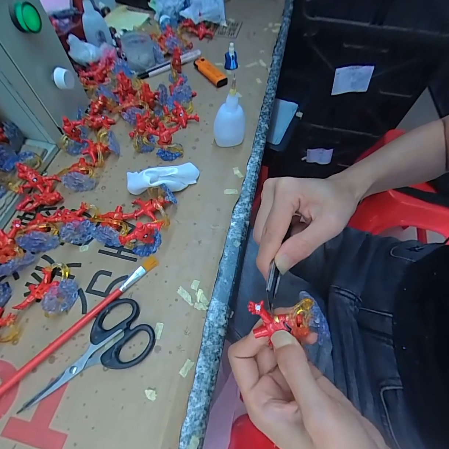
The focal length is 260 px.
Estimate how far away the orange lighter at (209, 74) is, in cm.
46.5
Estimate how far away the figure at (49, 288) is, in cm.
27.5
